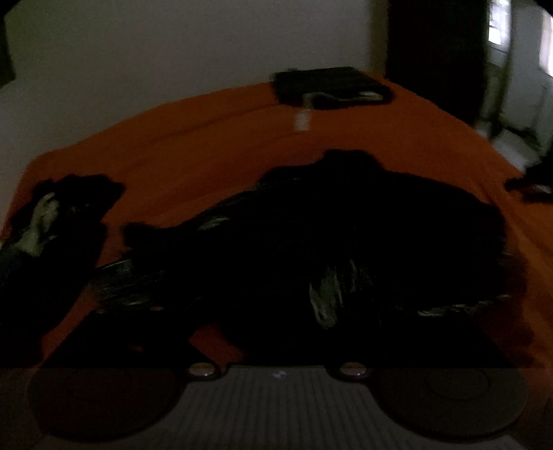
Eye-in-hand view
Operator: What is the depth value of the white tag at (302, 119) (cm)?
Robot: 57.0 cm.
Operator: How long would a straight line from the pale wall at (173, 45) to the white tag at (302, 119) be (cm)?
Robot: 69.0 cm.
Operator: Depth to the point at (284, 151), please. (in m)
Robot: 0.491 m.
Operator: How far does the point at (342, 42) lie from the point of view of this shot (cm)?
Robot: 95.3 cm.
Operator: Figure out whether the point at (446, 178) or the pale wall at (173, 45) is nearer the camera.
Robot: The point at (446, 178).
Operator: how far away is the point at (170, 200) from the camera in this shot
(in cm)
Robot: 40.5 cm.
